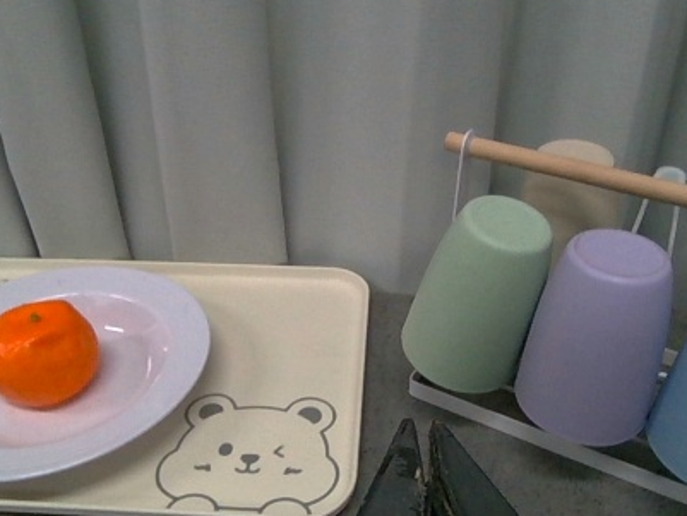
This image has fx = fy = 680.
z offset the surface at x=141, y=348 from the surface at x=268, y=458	8.0 cm
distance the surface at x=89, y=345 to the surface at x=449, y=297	25.9 cm
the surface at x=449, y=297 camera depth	39.5 cm
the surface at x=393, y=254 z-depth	59.6 cm
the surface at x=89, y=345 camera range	48.1 cm
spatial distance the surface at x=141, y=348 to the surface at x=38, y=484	12.9 cm
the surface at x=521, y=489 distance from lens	42.0 cm
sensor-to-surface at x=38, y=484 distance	41.7 cm
